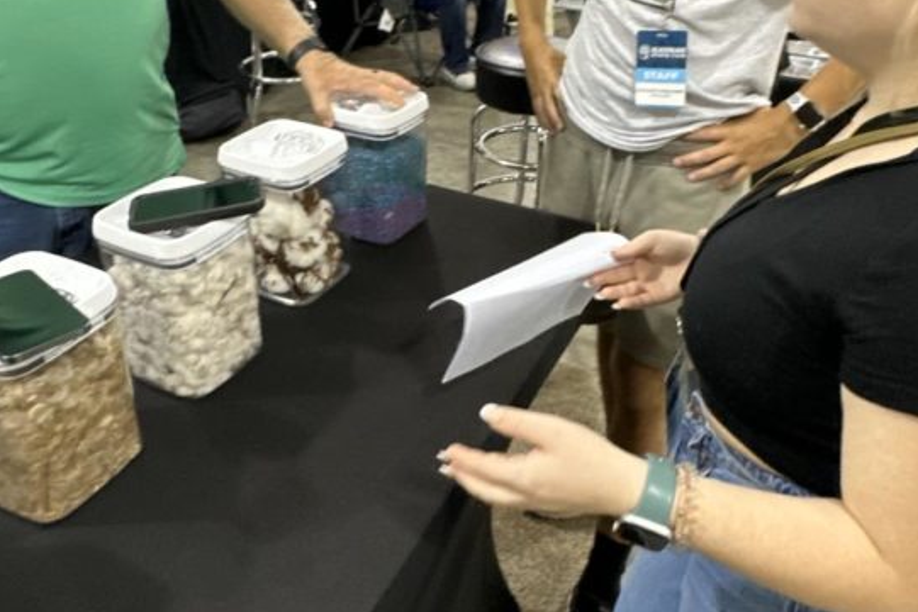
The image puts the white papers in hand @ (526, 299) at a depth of 89 centimetres.
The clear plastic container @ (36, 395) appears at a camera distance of 81 centimetres.
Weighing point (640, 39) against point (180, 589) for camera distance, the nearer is point (180, 589).
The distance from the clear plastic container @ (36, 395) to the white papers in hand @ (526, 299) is 42 centimetres.
